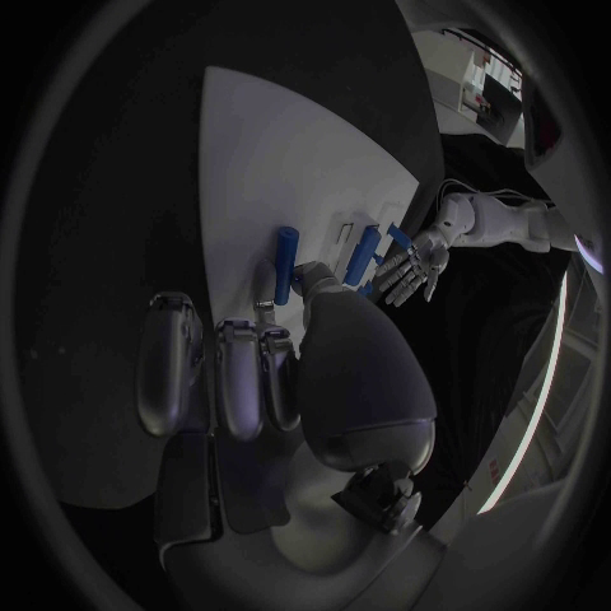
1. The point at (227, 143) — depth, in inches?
Depth: 2.5 in.
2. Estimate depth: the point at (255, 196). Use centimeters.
That's 9.3 cm.
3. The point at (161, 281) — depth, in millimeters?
It's roughly 80 mm from the lens.
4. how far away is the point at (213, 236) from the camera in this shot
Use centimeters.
Roughly 8.9 cm.
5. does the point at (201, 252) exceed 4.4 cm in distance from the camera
yep
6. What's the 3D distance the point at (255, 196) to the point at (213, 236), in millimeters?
Approximately 31 mm.
